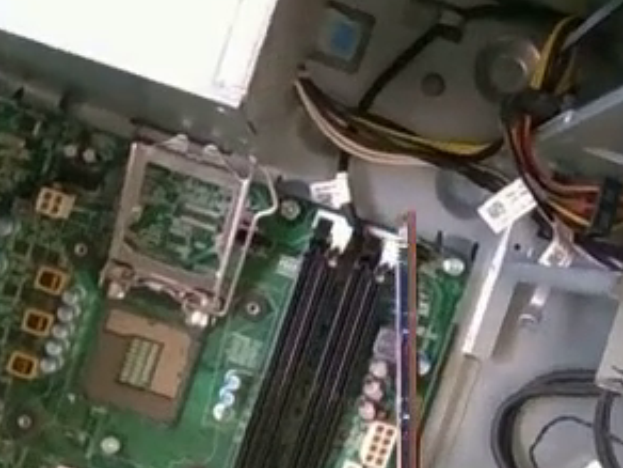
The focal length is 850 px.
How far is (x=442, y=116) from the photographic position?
0.361 metres

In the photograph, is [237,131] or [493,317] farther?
[493,317]

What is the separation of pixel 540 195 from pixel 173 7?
0.168 meters

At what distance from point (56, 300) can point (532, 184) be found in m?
0.197

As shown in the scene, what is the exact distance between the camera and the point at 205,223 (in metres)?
0.351

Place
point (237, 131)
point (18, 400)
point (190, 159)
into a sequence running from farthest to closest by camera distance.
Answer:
point (18, 400), point (190, 159), point (237, 131)

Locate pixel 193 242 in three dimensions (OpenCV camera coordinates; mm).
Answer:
(-49, 4, 351)

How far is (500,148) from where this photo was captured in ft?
1.115

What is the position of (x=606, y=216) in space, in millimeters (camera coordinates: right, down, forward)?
(116, -7, 327)

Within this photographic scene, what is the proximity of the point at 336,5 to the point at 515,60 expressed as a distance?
0.262 ft

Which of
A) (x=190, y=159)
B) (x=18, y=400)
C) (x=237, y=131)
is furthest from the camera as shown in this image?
(x=18, y=400)

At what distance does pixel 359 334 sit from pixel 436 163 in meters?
0.078

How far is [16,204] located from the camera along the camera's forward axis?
35.0 cm

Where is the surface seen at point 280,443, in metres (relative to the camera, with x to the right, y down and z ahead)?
(-0.013, 0.087, 0.346)

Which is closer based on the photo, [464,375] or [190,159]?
[190,159]

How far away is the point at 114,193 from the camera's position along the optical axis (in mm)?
352

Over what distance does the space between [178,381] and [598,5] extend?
0.717 ft

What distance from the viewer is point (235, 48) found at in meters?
0.210

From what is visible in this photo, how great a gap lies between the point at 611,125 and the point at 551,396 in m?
0.153

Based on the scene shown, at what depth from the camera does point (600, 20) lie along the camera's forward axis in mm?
274

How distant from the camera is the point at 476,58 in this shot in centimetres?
36.2

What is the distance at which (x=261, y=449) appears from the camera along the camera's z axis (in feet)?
1.131

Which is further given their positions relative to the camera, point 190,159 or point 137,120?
point 137,120
